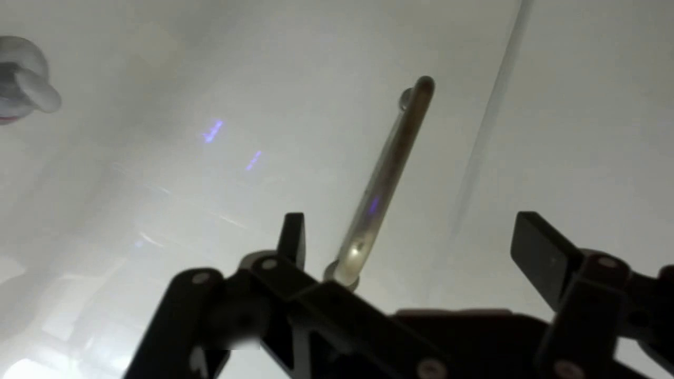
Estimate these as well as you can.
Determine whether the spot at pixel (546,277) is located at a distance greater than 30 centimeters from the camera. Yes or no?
no
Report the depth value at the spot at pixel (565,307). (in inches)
~3.5 inches
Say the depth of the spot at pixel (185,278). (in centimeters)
~10.5 centimeters
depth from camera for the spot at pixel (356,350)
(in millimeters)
~77 millimeters
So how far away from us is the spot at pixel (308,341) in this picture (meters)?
~0.097 meters
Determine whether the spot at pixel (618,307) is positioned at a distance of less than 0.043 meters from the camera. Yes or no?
no
